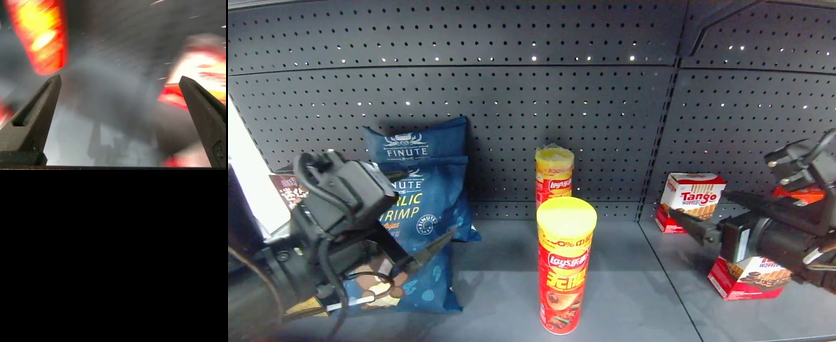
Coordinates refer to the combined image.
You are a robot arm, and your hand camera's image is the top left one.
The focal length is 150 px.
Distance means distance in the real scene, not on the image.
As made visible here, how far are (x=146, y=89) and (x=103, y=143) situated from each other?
0.160 meters

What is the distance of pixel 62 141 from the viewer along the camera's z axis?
0.856ft

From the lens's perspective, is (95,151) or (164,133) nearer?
(95,151)

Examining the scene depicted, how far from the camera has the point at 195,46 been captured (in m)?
0.244

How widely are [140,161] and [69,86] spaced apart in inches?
8.08

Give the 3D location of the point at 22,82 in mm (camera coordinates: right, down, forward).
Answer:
(-196, -5, 325)

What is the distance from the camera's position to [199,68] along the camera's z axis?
250 mm

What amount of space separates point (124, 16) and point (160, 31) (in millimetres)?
74

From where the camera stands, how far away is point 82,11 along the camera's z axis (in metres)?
0.316

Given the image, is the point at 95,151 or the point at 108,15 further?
the point at 108,15

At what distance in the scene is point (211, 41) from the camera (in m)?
0.260

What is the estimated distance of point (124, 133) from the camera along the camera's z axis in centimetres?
28.4

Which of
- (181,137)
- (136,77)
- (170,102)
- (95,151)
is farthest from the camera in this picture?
(136,77)

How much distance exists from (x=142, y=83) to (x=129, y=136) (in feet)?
0.454

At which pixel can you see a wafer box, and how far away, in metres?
(210, 80), 0.257 metres

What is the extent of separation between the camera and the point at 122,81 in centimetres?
36.3

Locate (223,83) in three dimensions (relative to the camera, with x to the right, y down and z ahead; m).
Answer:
(0.183, -0.002, 0.253)

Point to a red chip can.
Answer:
(38,33)

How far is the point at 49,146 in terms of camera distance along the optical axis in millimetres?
254
